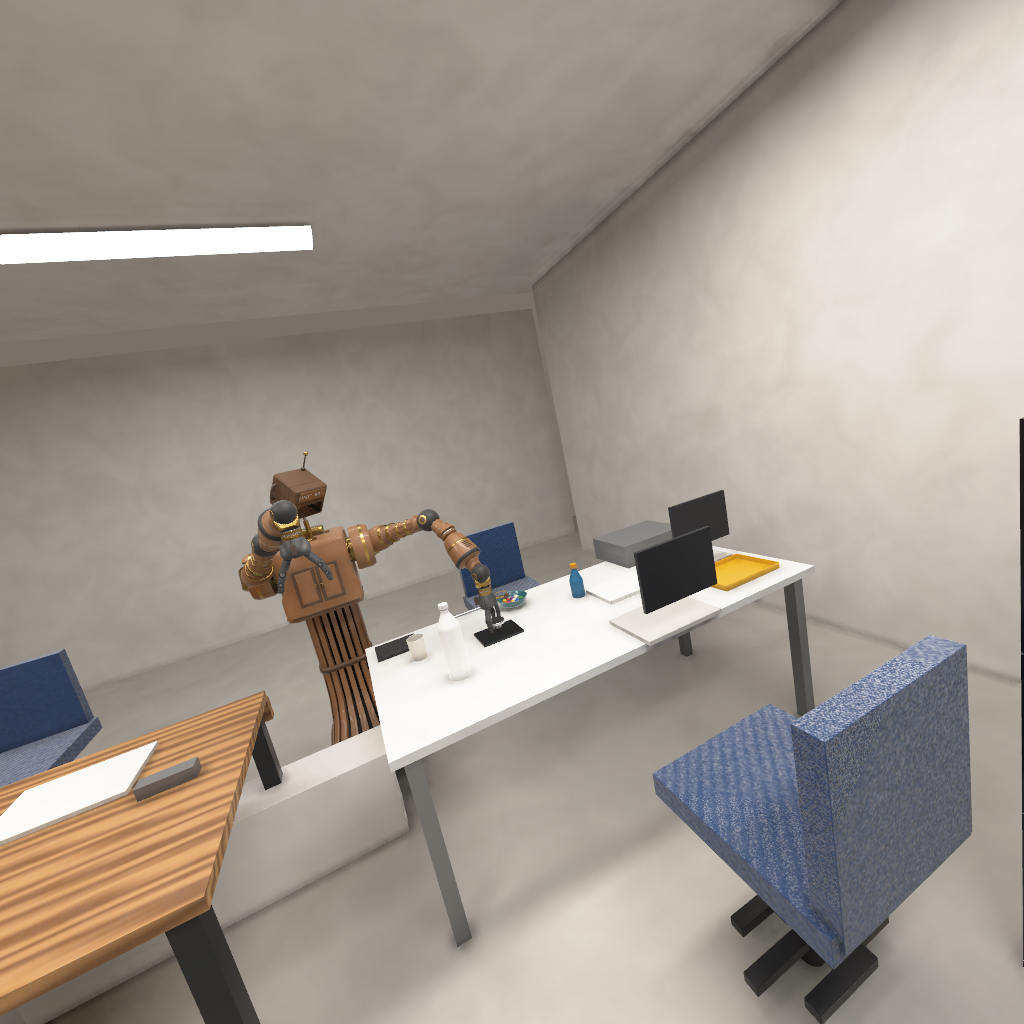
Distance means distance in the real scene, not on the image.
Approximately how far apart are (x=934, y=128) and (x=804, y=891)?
264.3cm

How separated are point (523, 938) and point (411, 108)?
10.512 ft

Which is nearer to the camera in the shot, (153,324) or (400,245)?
(400,245)

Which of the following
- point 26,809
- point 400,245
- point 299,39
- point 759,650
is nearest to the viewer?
point 26,809

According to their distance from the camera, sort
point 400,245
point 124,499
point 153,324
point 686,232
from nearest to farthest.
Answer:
point 686,232, point 400,245, point 153,324, point 124,499

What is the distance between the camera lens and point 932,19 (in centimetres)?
164.8

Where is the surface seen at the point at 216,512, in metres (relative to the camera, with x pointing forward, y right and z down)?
(4.481, -3.026, 0.005)

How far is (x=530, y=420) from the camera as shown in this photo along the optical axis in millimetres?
5738

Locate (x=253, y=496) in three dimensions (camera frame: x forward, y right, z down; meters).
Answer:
(4.596, -2.715, -0.163)

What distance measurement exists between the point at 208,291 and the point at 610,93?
2962mm

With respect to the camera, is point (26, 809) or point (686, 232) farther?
point (686, 232)

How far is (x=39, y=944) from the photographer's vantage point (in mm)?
880

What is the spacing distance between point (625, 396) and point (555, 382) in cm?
119.1

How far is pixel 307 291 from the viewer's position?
3607 millimetres

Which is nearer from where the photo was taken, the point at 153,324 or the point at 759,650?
the point at 759,650

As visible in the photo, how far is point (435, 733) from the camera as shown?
1.296 metres

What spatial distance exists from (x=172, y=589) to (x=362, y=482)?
6.960 ft

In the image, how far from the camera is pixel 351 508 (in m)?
4.979

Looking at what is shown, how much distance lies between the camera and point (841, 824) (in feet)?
2.491

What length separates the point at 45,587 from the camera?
401.8cm

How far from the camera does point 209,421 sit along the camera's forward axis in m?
4.393

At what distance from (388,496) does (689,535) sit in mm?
4155

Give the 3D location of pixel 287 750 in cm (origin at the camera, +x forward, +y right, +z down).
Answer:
(258.6, -132.7, 140.9)
